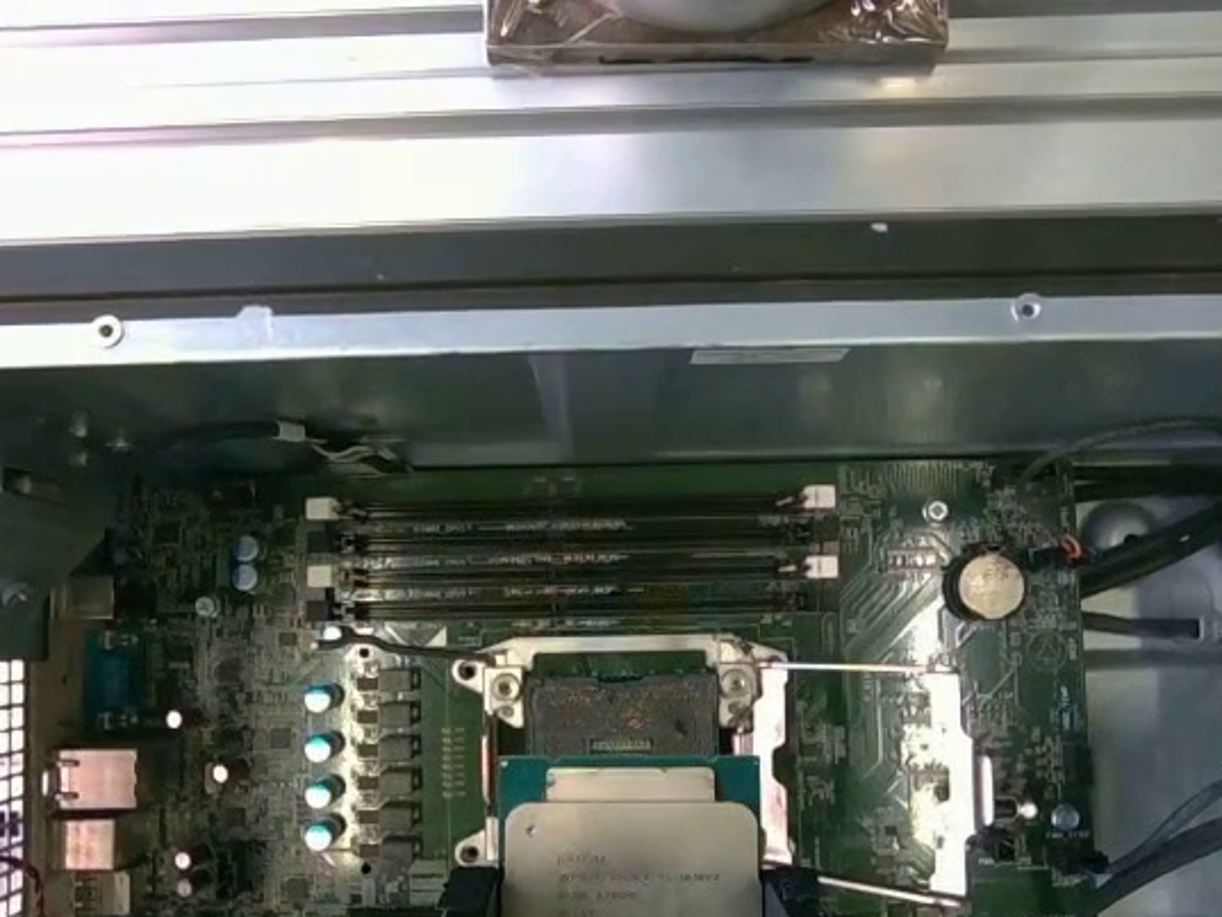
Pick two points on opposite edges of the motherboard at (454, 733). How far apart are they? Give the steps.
Physical span ≈ 30.4 cm
Opposite edges: (78, 734), (1084, 732)
Apparent span = √((1084 - 78)² + (734 - 732)²) = 1006 px
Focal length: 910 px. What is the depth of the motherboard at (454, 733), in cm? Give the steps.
Depth = focal length × physical span / apparent span = 910 × 30.4 / 1006 = 27.5 cm
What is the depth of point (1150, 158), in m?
0.307
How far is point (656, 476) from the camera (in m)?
0.281
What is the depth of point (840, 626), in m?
0.278
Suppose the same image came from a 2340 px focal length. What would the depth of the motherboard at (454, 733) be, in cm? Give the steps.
Depth = focal length × physical span / apparent span = 2340 × 30.4 / 1006 = 70.7 cm
